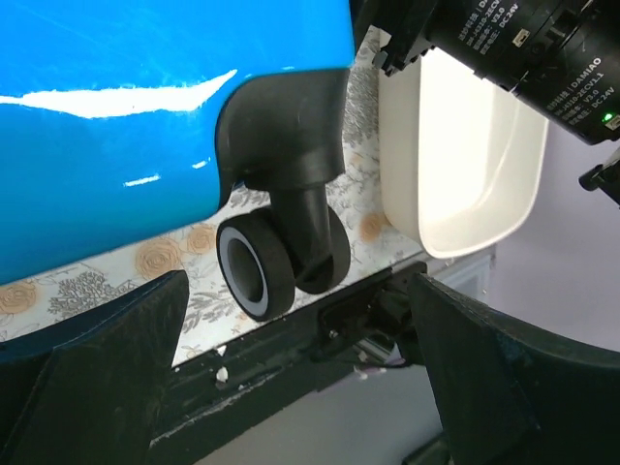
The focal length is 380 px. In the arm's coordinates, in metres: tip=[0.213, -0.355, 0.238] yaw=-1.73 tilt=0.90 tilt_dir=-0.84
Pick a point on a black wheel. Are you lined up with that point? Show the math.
Black wheel: at (257, 266)
Going straight down, the gripper lands at: (269, 269)
Gap right in the image ≈ 0.001 m
Gap up in the image ≈ -0.003 m
Image right, in the arm's axes = (cos(yaw), sin(yaw)) = (cos(-1.73), sin(-1.73)) = (-0.159, -0.987)
Image up, in the arm's axes = (-sin(yaw), cos(yaw)) = (0.987, -0.159)
Move = gap right × image right + gap up × image up = 0.001 × (-0.159, -0.987) + (-0.003) × (0.987, -0.159) = (-0.003, -0.001) m
New position = tip + move = (0.213, -0.355) + (-0.003, -0.001) = (0.210, -0.356) m
Distance to move = √((-0.003)² + (-0.001)²) = 0.003 m
Lined up (within 0.02 m)? 0.003 < 0.02, so yes
